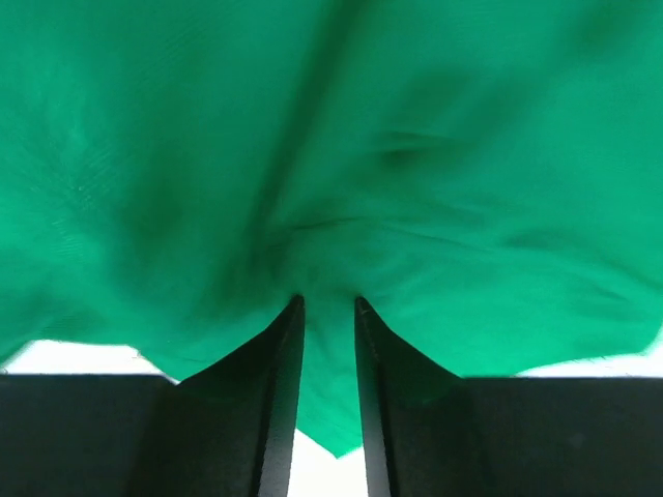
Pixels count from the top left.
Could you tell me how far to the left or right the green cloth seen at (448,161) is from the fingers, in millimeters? From here, 34 millimeters right.
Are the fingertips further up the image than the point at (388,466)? Yes.
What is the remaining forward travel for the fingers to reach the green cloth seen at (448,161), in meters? The green cloth seen at (448,161): 0.011 meters.
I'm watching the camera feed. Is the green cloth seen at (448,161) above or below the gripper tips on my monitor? The green cloth seen at (448,161) appears above the gripper tips in the picture.
